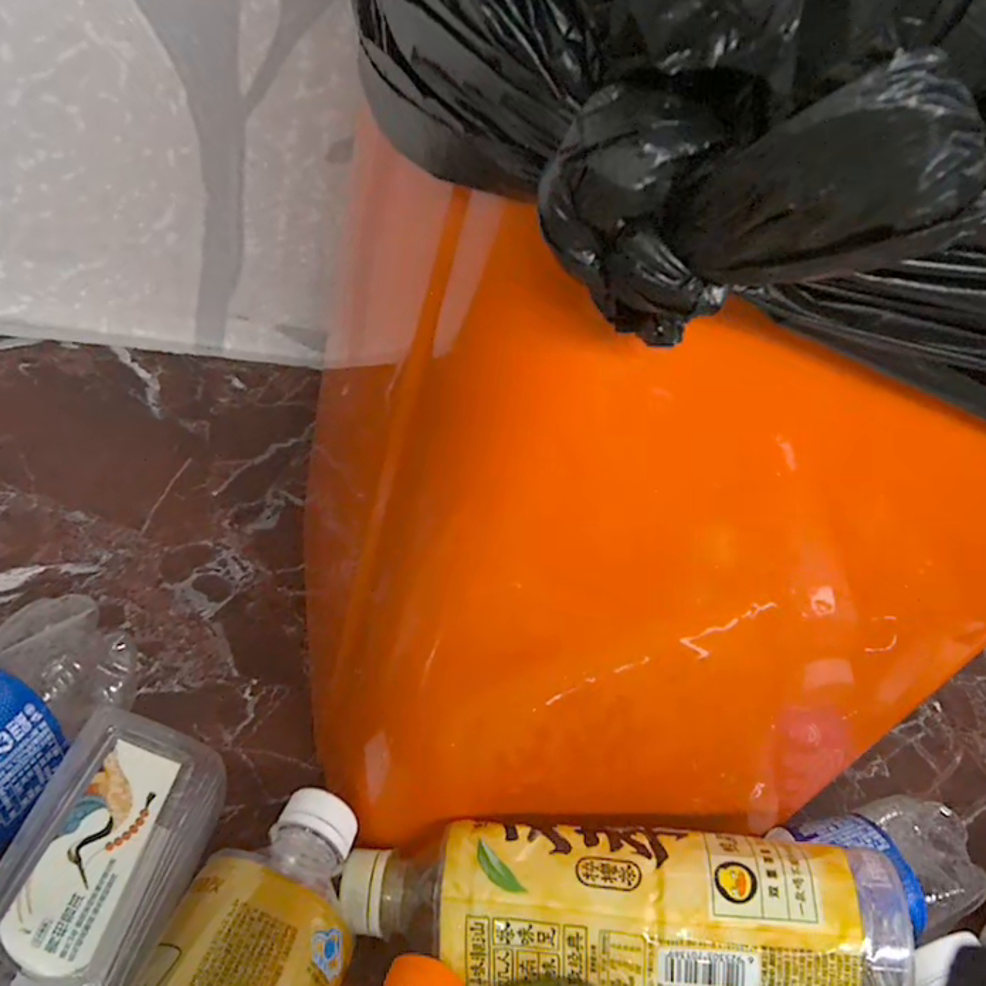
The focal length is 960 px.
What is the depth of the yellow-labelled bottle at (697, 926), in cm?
35.6
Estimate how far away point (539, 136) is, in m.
0.192
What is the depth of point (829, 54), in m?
0.155
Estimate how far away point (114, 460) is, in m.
0.534
